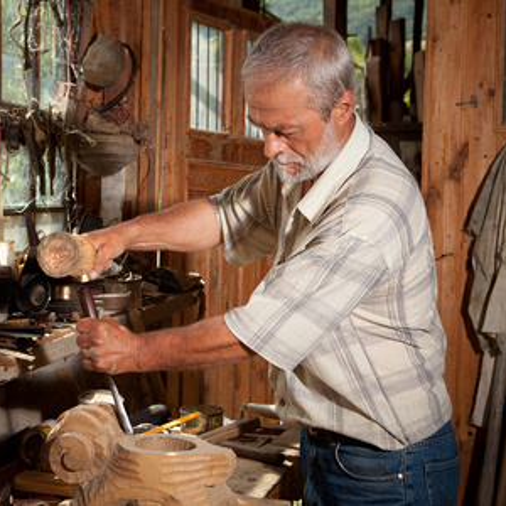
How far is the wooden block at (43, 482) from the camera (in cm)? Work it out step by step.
Edges: (12, 481), (72, 488)
Actual size ≈ 21.1 cm
Size in the image = √((72 − 12)² + (488 − 481)²) = 60 px
Focal length ≈ 740 px
Depth = focal length × actual size ÷ size in the image = 740 × 21.1 ÷ 60 = 260.2 cm
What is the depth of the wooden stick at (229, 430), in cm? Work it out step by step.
Edges: (205, 440), (259, 419)
Actual size ≈ 25.6 cm
Size in the image = √((259 − 205)² + (440 − 419)²) = 58 px
Depth = focal length × actual size ÷ size in the image = 740 × 25.6 ÷ 58 = 326.6 cm
